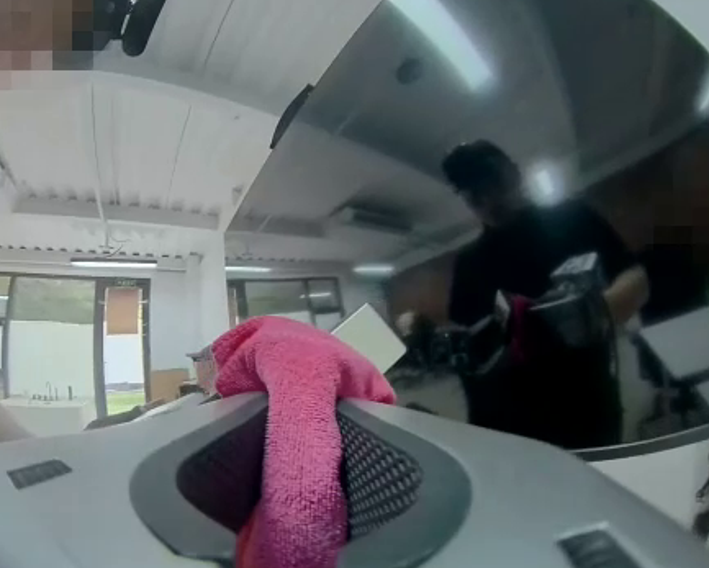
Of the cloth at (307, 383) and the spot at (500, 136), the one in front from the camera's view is the cloth at (307, 383).
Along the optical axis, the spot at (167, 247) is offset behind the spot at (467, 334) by 98.8 in.
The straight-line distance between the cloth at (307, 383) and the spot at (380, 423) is 1.3 in.
